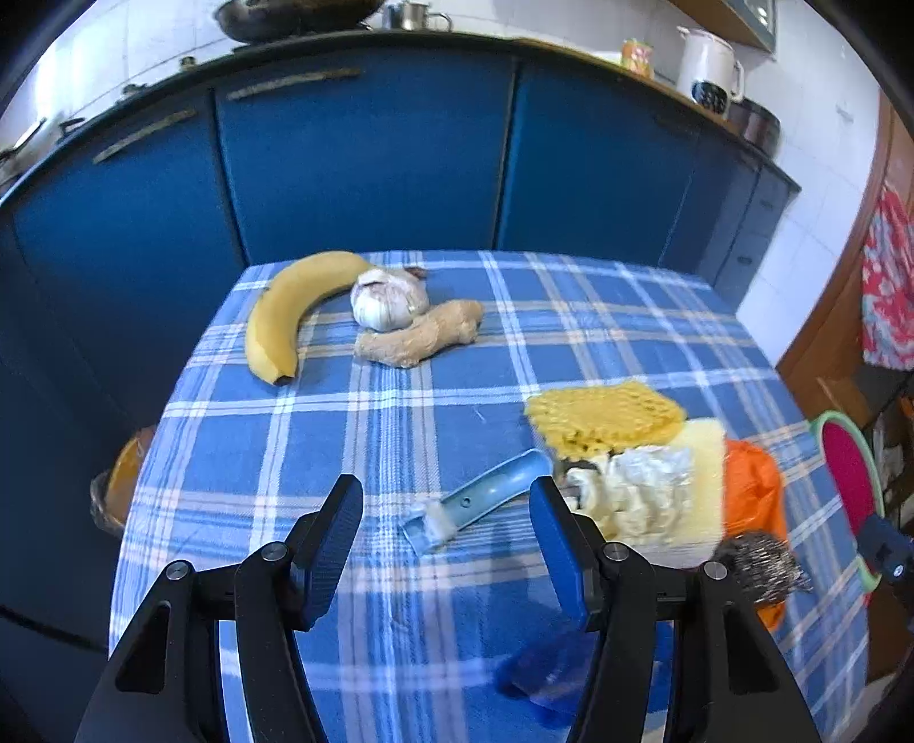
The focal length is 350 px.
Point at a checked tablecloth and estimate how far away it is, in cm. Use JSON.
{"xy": [320, 435], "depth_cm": 19.0}
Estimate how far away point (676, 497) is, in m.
0.117
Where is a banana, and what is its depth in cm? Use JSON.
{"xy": [285, 314], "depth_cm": 22.3}
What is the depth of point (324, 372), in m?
0.220
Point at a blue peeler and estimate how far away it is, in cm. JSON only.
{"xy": [480, 503], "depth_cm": 16.6}
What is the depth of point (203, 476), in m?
0.164
